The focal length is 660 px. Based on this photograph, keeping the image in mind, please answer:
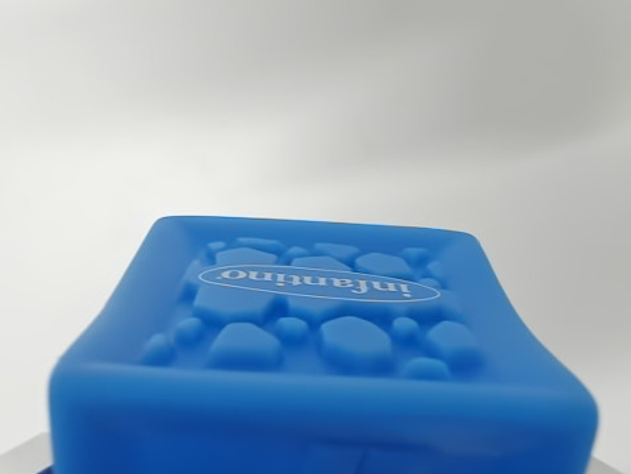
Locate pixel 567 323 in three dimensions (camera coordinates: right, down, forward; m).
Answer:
(0.101, 0.034, 0.268)

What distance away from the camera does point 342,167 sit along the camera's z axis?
24.9 cm

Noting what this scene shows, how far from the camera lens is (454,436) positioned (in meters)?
0.072

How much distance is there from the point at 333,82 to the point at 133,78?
7.2 centimetres

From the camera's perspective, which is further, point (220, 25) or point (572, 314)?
point (572, 314)

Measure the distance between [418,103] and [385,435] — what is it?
186 millimetres

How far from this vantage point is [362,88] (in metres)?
0.240

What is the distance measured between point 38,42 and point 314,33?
9.8 cm

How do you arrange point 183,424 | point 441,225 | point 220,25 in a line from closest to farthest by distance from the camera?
point 183,424 → point 220,25 → point 441,225

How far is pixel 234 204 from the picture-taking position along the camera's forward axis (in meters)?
0.254

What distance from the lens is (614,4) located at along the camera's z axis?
0.229 metres

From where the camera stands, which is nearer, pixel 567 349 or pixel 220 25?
pixel 220 25

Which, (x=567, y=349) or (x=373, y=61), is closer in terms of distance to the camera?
(x=373, y=61)

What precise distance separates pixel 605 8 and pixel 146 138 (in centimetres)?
16.9

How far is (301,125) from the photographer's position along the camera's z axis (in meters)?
0.244

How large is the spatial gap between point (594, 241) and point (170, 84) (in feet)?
0.559

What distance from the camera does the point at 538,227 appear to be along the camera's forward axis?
0.255m

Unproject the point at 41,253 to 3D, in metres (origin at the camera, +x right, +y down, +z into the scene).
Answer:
(-0.107, 0.006, 0.263)

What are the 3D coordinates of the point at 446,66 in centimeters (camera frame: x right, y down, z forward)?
(4.7, -6.1, 23.7)

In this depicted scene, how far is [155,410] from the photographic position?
0.229 feet

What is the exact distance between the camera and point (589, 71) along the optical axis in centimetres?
23.6

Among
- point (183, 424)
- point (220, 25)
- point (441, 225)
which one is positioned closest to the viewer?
point (183, 424)

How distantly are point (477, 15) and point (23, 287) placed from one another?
7.95 inches
